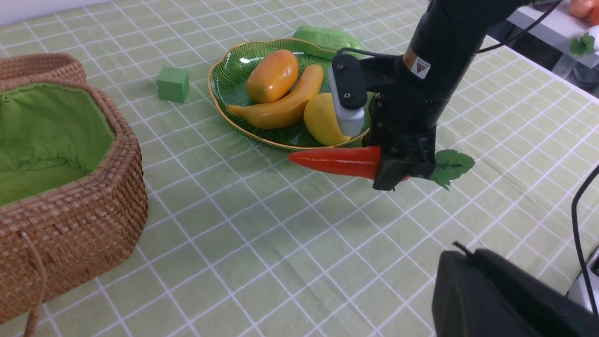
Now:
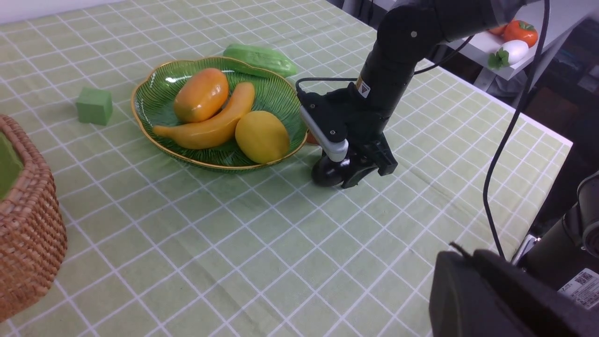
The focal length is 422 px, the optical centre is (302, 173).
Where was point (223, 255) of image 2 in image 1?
[290, 233]
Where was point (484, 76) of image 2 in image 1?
[563, 64]
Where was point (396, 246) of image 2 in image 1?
[463, 236]
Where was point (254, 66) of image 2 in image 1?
[324, 48]
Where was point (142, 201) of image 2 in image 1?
[215, 176]
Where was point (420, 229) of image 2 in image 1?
[490, 221]
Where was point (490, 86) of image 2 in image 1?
[569, 75]
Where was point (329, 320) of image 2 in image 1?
[392, 304]
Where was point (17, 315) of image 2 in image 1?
[104, 275]
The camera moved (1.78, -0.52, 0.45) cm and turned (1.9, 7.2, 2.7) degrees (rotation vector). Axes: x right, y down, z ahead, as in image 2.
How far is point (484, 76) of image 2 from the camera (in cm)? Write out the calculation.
Match in image 1: (563, 64)
Lens distortion: small
Corrected for the turn = (563, 64) rotated by (-1.9, -7.2, -2.7) degrees = (488, 75)
Shift in x = 488 - 484 = 4 px, too small to triangulate
Estimated depth: about 106.8 cm
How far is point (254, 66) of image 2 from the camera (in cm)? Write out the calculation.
Match in image 1: (324, 48)
Lens distortion: small
Corrected for the turn = (324, 48) rotated by (-1.9, -7.2, -2.7) degrees = (265, 63)
Shift in x = 265 - 254 = 11 px
Pixels from centre = 265 - 302 = -37 px
Depth = (focal length * move right - pixels from centre * move ahead) / shift = (422 * 1.78 - (-37) * 0.45) / 11 = (751.16 - (-16.65)) / 11 = 767.81 / 11 = 69.8 cm
